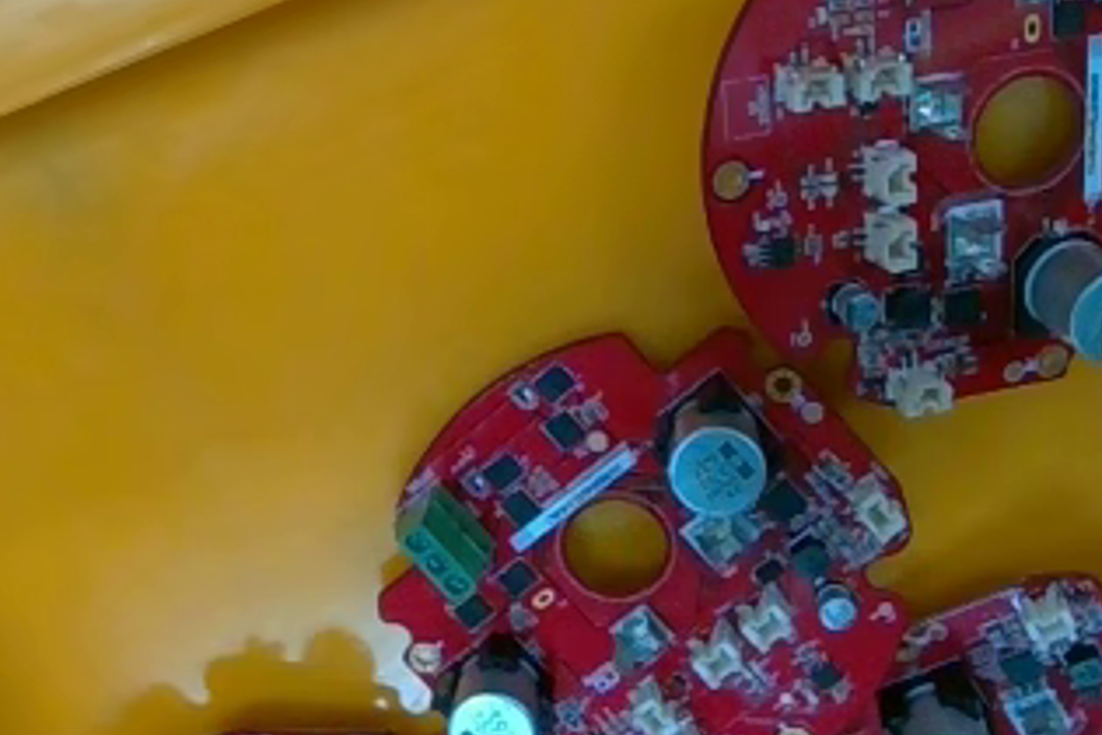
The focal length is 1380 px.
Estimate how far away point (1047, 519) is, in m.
0.25
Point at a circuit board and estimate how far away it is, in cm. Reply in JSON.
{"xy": [743, 645], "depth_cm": 24.6}
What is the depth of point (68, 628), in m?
0.26
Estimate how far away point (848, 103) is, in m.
0.21
